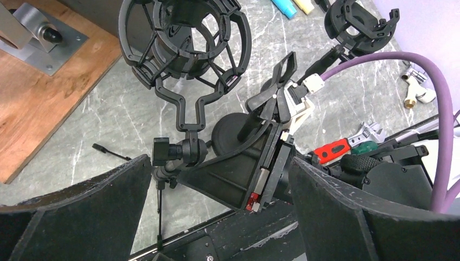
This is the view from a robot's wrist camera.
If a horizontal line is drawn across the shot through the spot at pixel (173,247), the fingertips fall above it.
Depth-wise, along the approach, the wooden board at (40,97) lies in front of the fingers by 20.1 centimetres.
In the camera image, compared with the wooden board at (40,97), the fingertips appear lower.
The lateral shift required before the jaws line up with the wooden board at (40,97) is 30.6 centimetres left.
